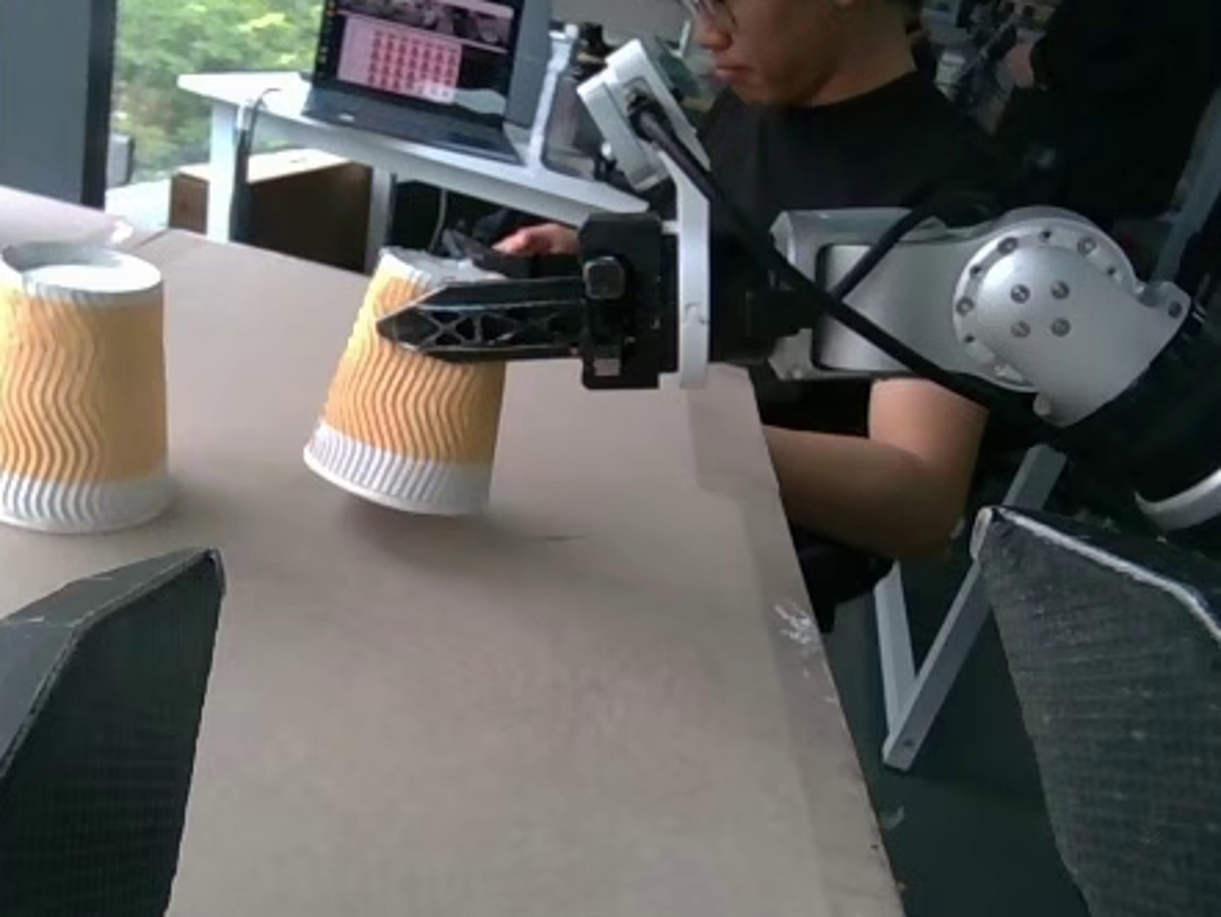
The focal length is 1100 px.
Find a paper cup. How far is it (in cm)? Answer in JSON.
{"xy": [64, 457], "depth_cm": 36.3}
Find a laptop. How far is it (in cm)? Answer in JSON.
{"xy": [421, 45], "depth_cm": 150.6}
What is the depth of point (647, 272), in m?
0.370
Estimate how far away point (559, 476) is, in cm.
50.4
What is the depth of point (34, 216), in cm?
65.7
